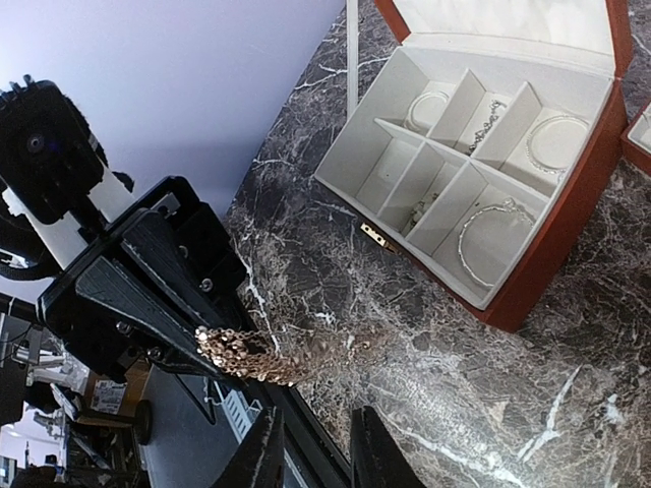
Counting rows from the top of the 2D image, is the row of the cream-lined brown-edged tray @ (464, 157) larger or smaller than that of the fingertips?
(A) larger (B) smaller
B
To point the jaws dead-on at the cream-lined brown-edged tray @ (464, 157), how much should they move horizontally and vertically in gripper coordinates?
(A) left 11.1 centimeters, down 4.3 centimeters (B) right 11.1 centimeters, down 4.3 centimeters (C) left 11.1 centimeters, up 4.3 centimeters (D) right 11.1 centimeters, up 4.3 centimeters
D
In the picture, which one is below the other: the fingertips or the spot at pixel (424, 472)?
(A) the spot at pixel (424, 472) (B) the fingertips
A
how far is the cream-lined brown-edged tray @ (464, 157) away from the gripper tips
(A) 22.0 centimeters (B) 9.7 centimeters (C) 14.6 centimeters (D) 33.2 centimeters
A
